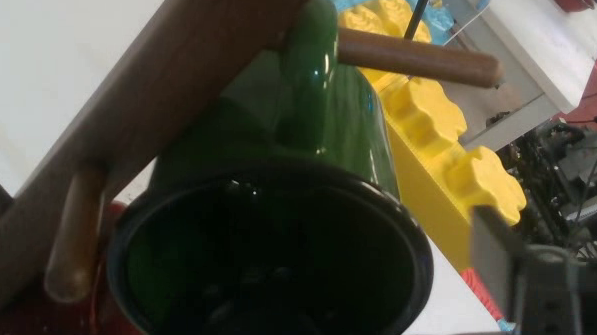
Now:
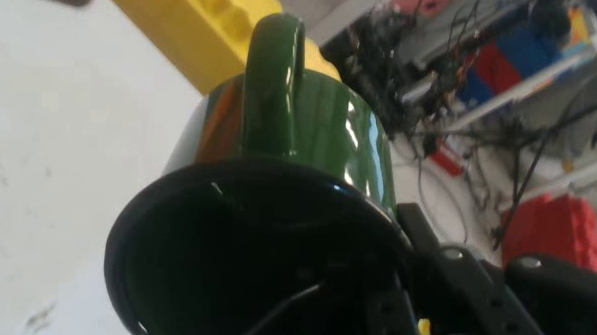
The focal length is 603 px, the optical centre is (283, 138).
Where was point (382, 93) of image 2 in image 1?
[544, 210]
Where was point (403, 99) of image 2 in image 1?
[568, 219]
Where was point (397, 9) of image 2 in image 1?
[562, 122]
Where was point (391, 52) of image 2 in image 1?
[555, 166]
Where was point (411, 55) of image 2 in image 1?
[578, 170]
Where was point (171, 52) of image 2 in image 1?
hidden
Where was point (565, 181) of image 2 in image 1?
out of view
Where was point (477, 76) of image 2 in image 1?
out of view
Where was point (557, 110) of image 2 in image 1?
out of view
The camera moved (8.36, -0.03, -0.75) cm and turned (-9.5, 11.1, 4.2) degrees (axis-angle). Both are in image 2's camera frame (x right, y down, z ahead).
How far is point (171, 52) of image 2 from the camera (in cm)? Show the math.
In image 1: hidden, so can't triangulate
Depth ≈ 86.9 cm
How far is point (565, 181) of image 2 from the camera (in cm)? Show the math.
In image 1: out of view, so can't triangulate
Depth ≈ 223.1 cm
